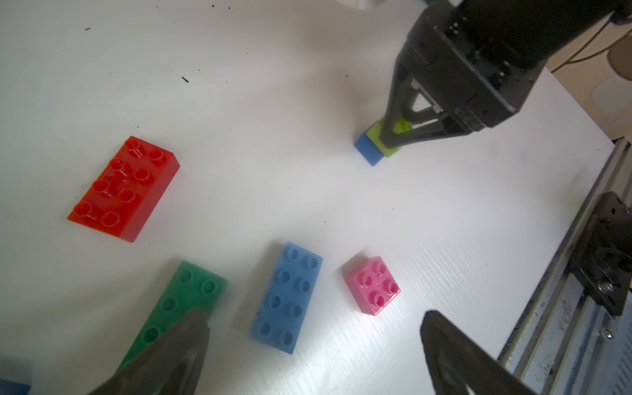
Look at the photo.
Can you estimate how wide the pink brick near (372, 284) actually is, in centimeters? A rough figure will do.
About 4 centimeters
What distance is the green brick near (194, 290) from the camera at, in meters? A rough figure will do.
About 0.14 meters
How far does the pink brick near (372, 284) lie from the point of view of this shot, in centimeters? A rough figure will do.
About 17 centimeters
